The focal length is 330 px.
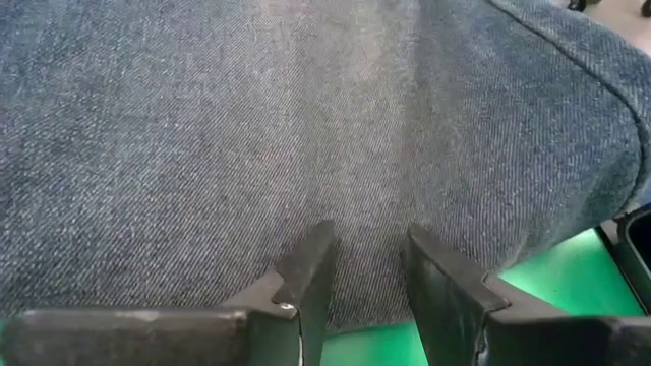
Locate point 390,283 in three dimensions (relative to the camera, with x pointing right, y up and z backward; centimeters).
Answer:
(1.9, -3.0, -10.1)

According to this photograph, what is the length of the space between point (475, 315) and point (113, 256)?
93 mm

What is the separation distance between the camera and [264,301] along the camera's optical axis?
0.198ft

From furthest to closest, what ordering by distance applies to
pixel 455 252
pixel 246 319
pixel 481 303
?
pixel 455 252, pixel 481 303, pixel 246 319

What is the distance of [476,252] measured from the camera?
101 mm

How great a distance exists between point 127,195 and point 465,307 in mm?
96

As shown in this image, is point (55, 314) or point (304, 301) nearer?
point (55, 314)

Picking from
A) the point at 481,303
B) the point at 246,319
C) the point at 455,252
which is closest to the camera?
the point at 246,319

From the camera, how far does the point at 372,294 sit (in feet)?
0.33

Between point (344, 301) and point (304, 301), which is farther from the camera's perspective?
point (344, 301)

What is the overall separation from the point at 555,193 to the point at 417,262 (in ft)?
0.17

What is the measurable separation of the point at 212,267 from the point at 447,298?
0.06m

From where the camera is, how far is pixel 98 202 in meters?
0.10

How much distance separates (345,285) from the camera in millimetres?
100

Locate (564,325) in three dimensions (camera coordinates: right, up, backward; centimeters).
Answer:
(2.9, -1.7, -4.0)

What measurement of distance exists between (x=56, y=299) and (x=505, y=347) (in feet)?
0.34

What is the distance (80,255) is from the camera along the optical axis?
89mm

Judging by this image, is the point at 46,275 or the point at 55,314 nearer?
the point at 55,314

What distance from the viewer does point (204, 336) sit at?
0.04 m

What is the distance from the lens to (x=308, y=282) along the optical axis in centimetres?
6.9

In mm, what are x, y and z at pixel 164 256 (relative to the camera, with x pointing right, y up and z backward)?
(-47, -20, -94)

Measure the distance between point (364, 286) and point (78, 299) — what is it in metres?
0.08

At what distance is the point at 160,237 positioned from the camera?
96 millimetres
